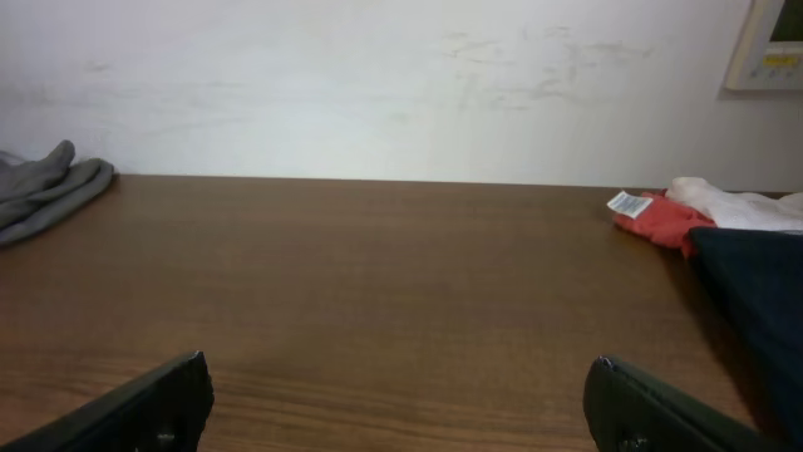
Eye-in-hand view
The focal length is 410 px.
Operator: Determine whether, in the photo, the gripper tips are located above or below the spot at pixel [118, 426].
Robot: In the photo, the gripper tips are above the spot at pixel [118, 426].
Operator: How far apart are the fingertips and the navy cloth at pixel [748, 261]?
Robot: 0.408 m in a straight line.
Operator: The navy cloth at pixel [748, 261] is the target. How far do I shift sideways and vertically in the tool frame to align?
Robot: Move 0.310 m right and 0.108 m down.
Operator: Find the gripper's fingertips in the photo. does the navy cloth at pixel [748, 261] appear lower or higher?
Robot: The navy cloth at pixel [748, 261] is higher in the photo.
